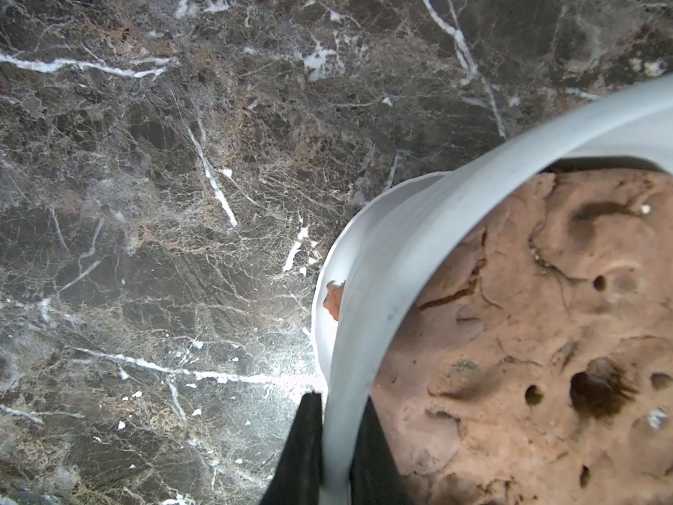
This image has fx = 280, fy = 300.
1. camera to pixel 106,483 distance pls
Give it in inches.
10.3 inches
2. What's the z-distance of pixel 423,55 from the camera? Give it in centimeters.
22.2 centimeters
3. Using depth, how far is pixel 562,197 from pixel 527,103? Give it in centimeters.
17.0 centimeters
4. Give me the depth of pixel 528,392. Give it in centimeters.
10.9 centimeters
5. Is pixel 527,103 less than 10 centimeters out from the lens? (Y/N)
N
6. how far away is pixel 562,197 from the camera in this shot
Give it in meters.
0.100 meters
